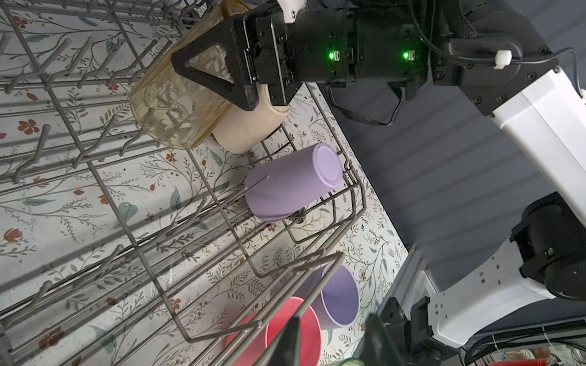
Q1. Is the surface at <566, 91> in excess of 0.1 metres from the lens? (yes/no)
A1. yes

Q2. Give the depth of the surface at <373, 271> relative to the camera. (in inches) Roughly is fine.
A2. 25 inches

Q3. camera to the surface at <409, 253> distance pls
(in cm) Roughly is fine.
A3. 77 centimetres

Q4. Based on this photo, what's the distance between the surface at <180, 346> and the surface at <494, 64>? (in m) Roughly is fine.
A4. 0.40 metres

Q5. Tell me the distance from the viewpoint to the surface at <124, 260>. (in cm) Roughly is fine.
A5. 34 centimetres

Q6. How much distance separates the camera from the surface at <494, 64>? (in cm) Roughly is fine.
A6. 18 centimetres

